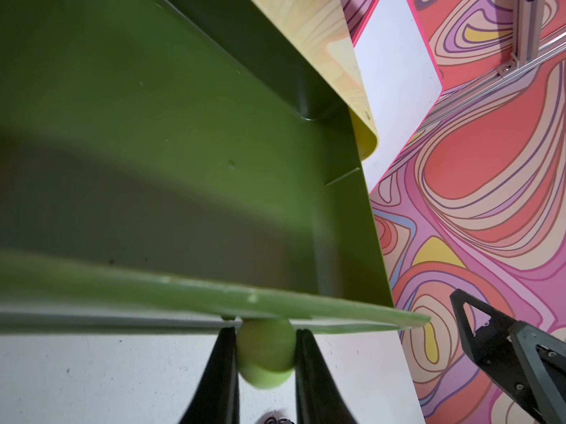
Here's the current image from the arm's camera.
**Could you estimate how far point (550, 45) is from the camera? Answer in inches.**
19.7 inches.

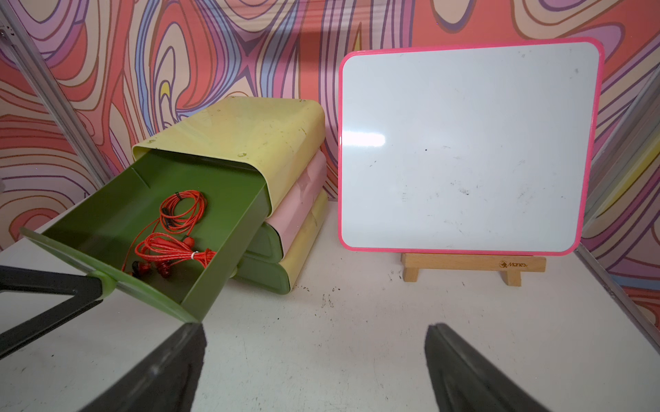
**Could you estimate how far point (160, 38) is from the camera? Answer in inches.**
18.7 inches.

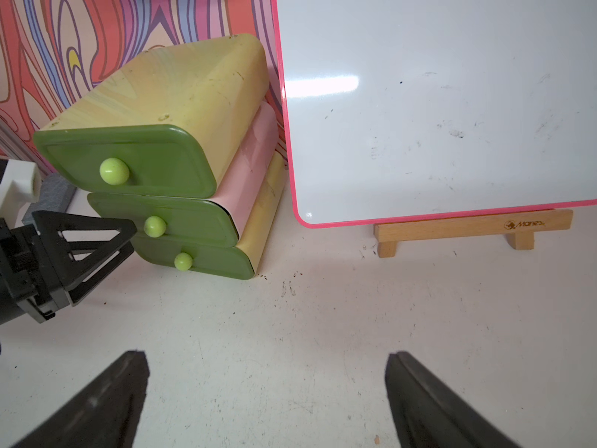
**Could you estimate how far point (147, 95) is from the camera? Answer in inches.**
9.2 inches.

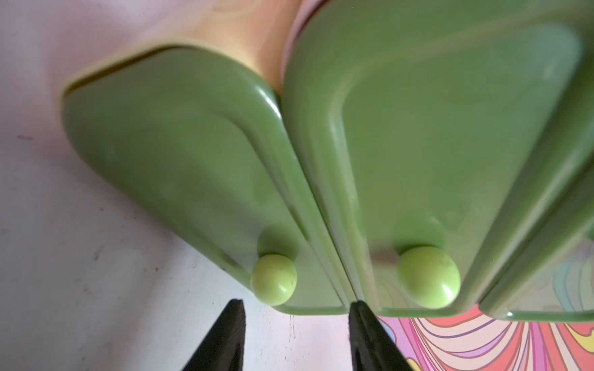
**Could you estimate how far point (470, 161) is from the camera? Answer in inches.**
2.3 inches.

